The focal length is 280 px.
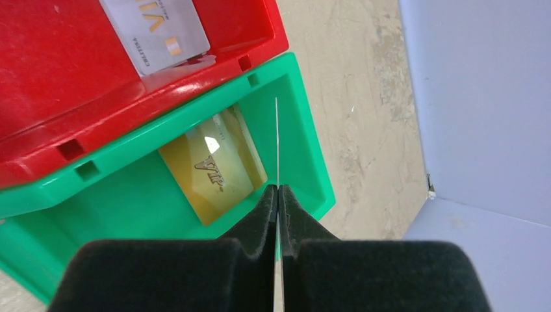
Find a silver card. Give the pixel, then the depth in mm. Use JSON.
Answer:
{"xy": [156, 29], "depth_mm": 186}

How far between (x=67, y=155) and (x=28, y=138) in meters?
0.047

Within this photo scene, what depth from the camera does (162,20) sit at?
0.618 feet

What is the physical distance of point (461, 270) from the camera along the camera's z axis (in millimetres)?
32

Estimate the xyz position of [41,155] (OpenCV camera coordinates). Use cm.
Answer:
(-8.9, -0.2, 10.4)

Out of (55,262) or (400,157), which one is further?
(400,157)

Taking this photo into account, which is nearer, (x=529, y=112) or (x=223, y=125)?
(x=223, y=125)

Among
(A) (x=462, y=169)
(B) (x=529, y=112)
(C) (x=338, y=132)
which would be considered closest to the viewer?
(C) (x=338, y=132)

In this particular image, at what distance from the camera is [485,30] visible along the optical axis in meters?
0.352

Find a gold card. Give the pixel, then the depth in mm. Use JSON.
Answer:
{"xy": [214, 166], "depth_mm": 224}

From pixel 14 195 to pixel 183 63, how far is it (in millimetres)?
127

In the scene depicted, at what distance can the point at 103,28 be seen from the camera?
16.8 cm

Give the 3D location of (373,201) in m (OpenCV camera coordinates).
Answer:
(0.138, 0.060, 0.417)

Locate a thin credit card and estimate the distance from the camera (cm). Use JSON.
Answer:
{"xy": [277, 143], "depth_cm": 22.0}

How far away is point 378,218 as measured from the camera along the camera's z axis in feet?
1.435

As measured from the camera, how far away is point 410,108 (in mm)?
441

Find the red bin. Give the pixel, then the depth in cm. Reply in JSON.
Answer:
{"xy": [65, 78], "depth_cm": 16.1}

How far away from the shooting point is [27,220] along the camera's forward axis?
13.3cm

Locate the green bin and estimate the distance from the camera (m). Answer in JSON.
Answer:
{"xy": [305, 110], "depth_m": 0.185}

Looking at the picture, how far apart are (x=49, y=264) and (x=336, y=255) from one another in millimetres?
166

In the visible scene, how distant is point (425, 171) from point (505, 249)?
173 millimetres

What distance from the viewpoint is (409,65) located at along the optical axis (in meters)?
0.426
